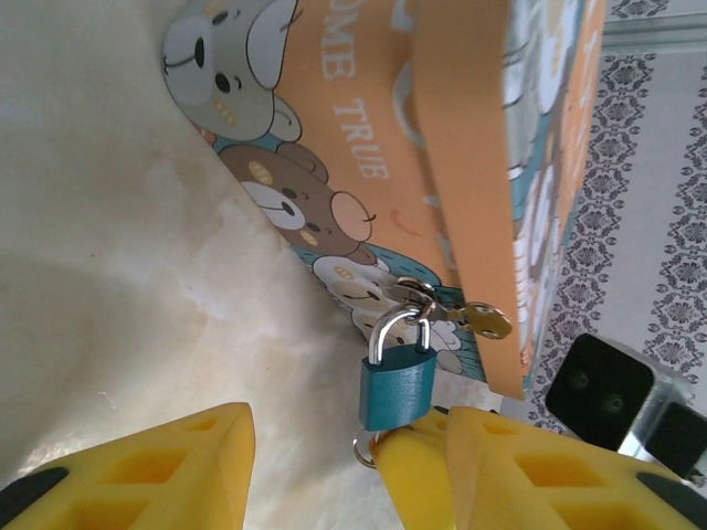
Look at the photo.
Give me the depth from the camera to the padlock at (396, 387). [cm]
13.2

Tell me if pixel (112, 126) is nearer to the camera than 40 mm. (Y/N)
N

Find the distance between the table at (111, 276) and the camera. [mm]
92

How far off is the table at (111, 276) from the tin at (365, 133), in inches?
2.4

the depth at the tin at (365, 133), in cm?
7.8

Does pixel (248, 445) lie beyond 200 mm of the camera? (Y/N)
N

